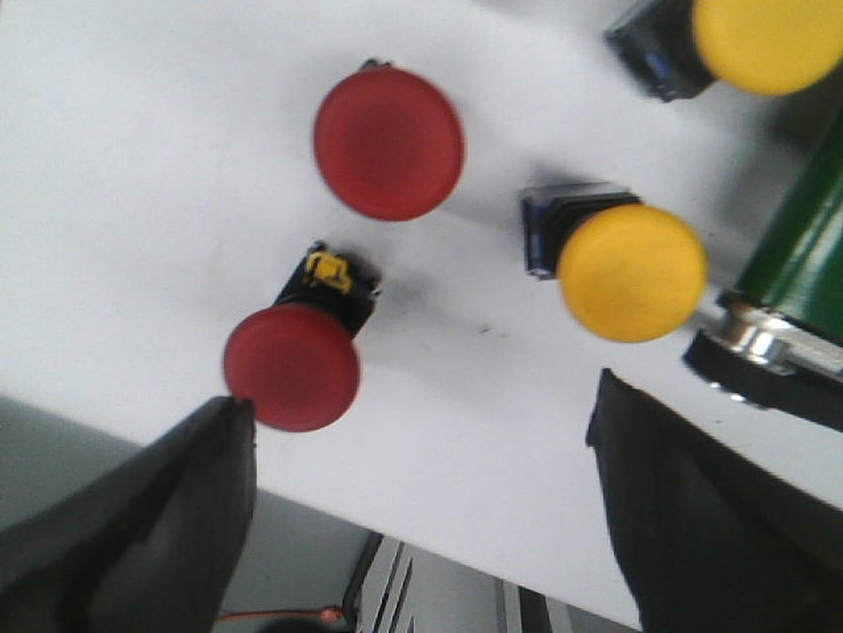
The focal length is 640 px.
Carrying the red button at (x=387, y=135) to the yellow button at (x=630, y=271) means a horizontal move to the right in the frame.
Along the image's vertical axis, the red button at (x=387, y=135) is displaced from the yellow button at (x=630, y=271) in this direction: up.
